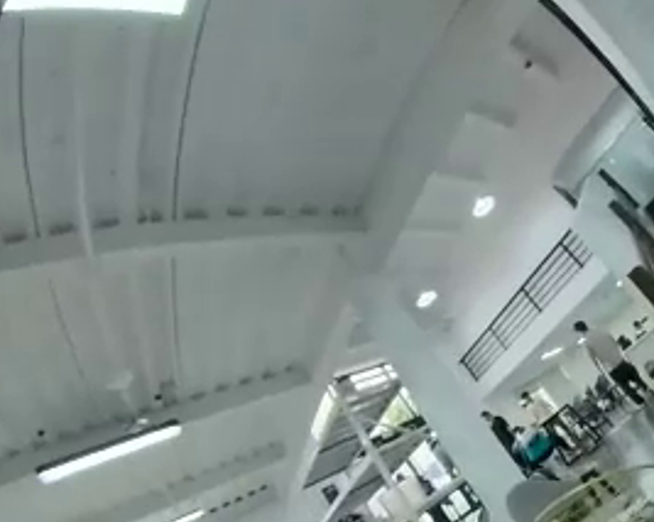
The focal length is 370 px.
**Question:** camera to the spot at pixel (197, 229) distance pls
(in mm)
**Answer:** ~2030 millimeters

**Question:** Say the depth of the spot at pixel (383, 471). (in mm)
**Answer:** ~1706 millimeters

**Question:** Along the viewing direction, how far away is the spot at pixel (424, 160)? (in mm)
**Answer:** ~2058 millimeters

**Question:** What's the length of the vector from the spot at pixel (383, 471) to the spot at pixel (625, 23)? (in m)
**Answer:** ~3.07 meters

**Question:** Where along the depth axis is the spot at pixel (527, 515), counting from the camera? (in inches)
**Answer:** ~44 inches

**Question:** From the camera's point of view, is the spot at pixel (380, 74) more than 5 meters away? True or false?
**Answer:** false

